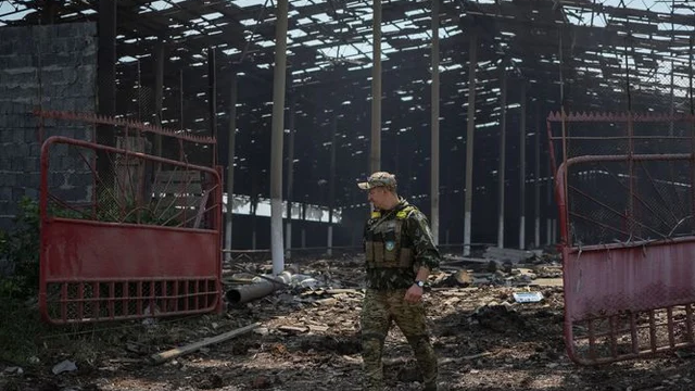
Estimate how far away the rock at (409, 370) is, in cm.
702.3
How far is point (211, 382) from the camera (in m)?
6.93
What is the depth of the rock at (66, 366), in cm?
725.4
